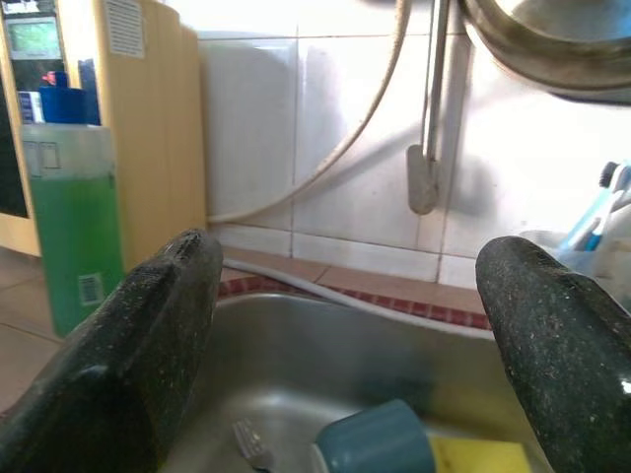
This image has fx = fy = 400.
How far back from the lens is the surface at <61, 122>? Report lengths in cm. 28.6 cm.
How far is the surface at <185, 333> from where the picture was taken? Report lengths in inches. 2.9 in from the camera.
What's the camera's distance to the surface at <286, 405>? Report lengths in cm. The camera is 44.5 cm from the surface at <286, 405>.
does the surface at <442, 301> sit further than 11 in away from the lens yes
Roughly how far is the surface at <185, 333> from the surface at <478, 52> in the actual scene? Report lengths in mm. They're about 409 mm apart.
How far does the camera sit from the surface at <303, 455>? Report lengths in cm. I'd estimate 40.5 cm.
